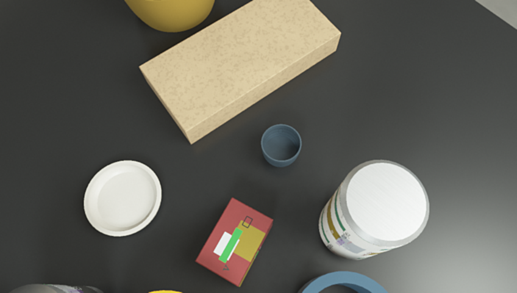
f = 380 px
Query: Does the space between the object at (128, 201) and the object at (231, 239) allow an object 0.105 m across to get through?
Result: nope
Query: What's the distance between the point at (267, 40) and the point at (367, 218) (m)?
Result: 0.246 m
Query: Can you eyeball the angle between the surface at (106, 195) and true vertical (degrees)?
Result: 90 deg
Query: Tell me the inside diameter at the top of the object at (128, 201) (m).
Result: 0.071 m
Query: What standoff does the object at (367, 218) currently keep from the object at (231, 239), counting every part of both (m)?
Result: 0.048 m
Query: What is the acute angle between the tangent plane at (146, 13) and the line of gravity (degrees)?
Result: 6 deg
